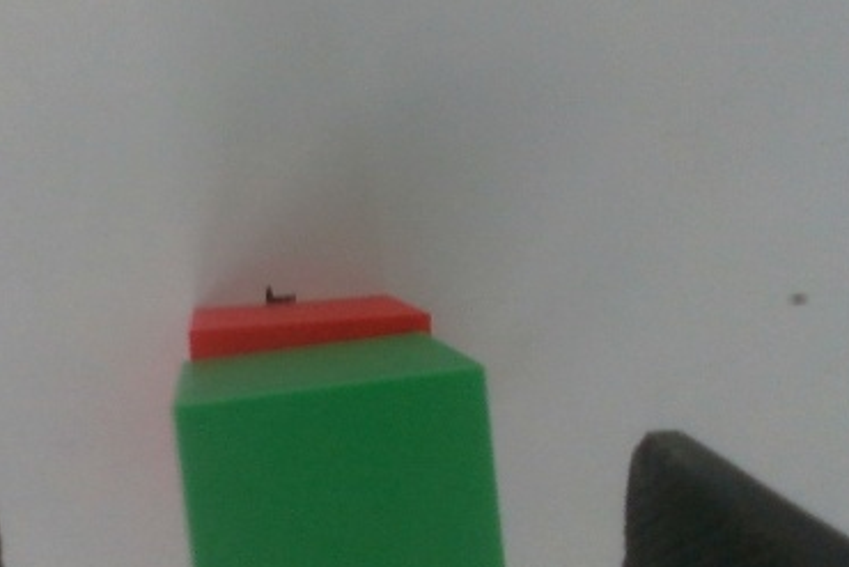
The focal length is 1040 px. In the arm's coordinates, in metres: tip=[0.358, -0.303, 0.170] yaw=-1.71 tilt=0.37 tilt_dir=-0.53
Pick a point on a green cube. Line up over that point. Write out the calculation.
Green cube: at (333, 432)
Where the gripper would land: (296, 485)
Gap right in the image ≈ 0.006 m
Gap up in the image ≈ 0.007 m
Image right, in the arm's axes = (cos(yaw), sin(yaw)) = (cos(-1.71), sin(-1.71)) = (-0.139, -0.990)
Image up, in the arm's axes = (-sin(yaw), cos(yaw)) = (0.990, -0.139)
Move = gap right × image right + gap up × image up = 0.006 × (-0.139, -0.990) + 0.007 × (0.990, -0.139) = (0.006, -0.007) m
Goal = tip + move = (0.358, -0.303) + (0.006, -0.007) = (0.364, -0.310) m
Length of the move = √(0.006² + (-0.007)²) = 0.009 m
Lined up already (within 0.02 m)? 0.009 < 0.02, so yes
